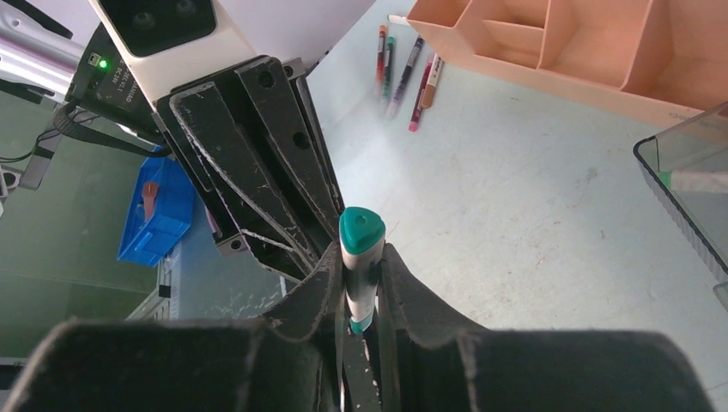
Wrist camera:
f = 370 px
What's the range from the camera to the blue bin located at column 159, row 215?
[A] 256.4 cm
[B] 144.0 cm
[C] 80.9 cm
[C]
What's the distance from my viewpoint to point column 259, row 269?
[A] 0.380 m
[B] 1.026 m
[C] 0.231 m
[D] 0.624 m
[D]
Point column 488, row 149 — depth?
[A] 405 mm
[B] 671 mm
[A]
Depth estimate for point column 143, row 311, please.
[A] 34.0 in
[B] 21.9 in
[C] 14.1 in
[A]
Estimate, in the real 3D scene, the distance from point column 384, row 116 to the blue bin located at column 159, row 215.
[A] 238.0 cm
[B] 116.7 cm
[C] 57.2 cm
[C]
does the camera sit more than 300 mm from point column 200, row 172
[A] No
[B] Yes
[A]
